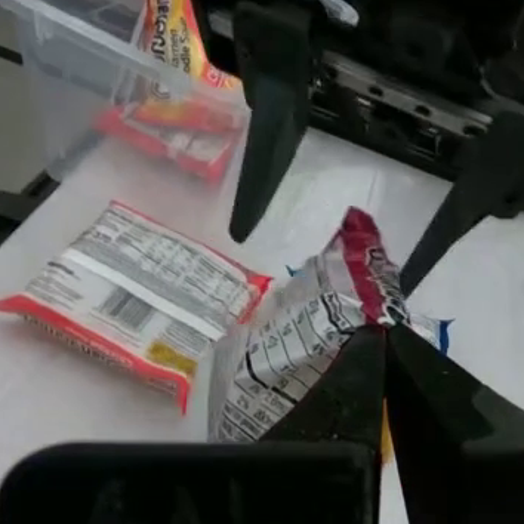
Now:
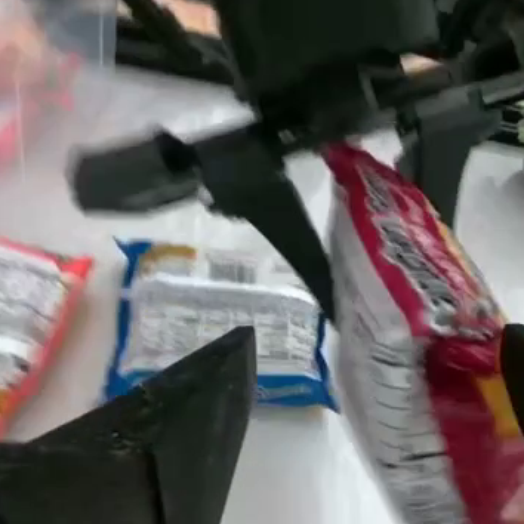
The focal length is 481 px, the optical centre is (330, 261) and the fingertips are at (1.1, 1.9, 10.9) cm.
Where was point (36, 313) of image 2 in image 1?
[227, 310]
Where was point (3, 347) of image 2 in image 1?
[204, 330]
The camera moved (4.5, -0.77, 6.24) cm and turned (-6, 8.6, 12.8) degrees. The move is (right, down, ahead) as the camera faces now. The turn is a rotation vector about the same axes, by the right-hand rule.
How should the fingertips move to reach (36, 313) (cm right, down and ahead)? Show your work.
In image 1: (227, 310)
Lens distortion: small
With the camera's turn undone = (227, 310) rotated by (6, -8.6, -12.8) degrees = (159, 291)
Disparity in x = 159 − 36 = 123 px
Pixels from centre = 159 − 330 = -171 px
Depth = (focal length × move right − pixels from centre × move ahead) ÷ disparity = (481 × 4.5 − (-171) × 6.24) ÷ 123 = (2164.5 − (-1067.04)) ÷ 123 = 3231.54 ÷ 123 = 26.3 cm
Right of the camera ≈ -16.3 cm
Down from the camera ≈ 2.8 cm
Offset = (right, down, depth) − fingertips = (-16.3, 2.8, 26.3) − (1.1, 1.9, 10.9) = (-17.4, 0.9, 15.4) cm
Would closing now pinch that exact spot? no
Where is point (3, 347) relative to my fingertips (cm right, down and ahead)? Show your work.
In image 1: (204, 330)
Lens distortion: small
With the camera's turn undone = (204, 330) rotated by (6, -8.6, -12.8) degrees = (140, 317)
Disparity in x = 140 − 3 = 137 px
Pixels from centre = 140 − 330 = -190 px
Depth = (focal length × move right − pixels from centre × move ahead) ÷ disparity = (481 × 4.5 − (-190) × 6.24) ÷ 137 = (2164.5 − (-1185.6)) ÷ 137 = 3350.1 ÷ 137 = 24.5 cm
Right of the camera ≈ -16.9 cm
Down from the camera ≈ 4.4 cm
Offset = (right, down, depth) − fingertips = (-16.9, 4.4, 24.5) − (1.1, 1.9, 10.9) = (-18.0, 2.5, 13.6) cm
Would closing now pinch that exact spot? no
